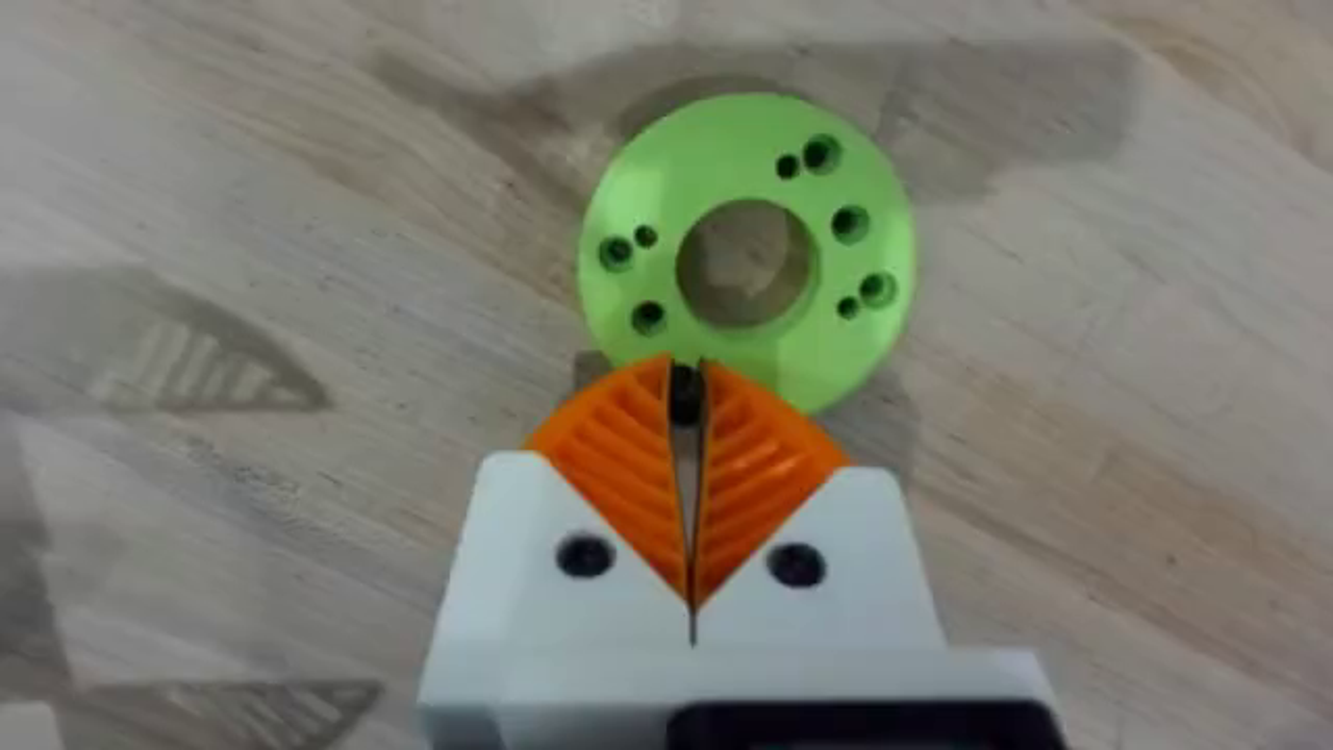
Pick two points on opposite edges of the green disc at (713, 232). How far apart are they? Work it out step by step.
Real span ≈ 8.8 cm
Opposite edges: (593, 202), (912, 282)
Apparent span = √((912 − 593)² + (282 − 202)²) = 329 px
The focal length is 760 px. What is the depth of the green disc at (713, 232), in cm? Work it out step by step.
Depth = focal length × real span ÷ apparent span = 760 × 8.8 ÷ 329 = 20.3 cm
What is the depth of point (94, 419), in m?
0.23
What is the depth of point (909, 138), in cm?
21.4
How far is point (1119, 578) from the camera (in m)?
0.25
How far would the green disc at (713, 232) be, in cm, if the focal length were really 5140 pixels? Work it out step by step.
Depth = focal length × real span ÷ apparent span = 5140 × 8.8 ÷ 329 = 137.5 cm
